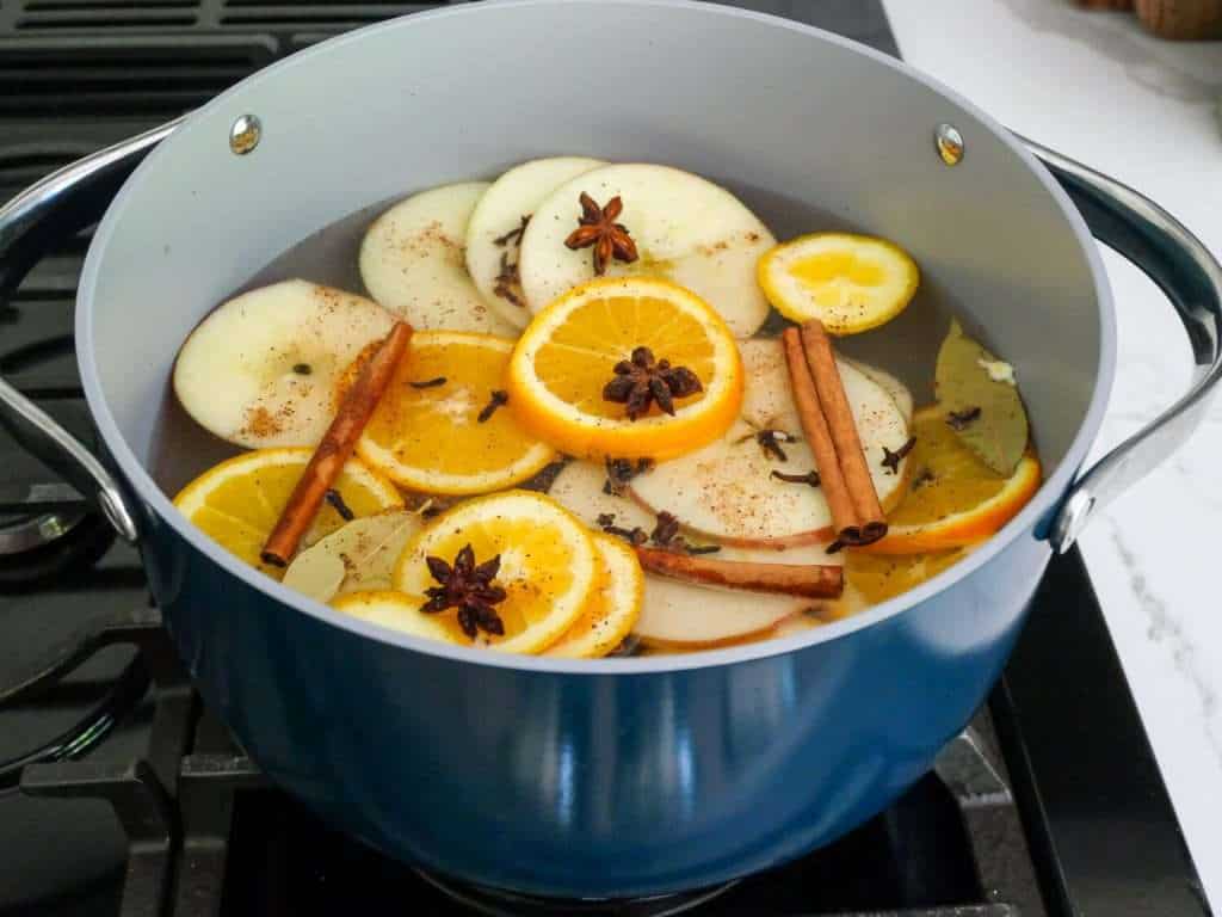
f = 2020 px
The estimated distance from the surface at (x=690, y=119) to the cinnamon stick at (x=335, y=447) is 16.5 centimeters.
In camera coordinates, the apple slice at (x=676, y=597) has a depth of 54.1 centimeters.
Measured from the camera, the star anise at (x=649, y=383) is 56.9 centimeters away.
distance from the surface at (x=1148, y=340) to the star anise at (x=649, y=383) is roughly 20.0 centimeters
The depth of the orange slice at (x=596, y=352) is 58.9 centimeters.
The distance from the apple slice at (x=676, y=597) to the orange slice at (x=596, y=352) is 8.6 centimeters.
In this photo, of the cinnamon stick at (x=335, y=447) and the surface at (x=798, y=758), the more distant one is the cinnamon stick at (x=335, y=447).
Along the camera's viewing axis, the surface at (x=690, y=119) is 64.1 centimeters out.
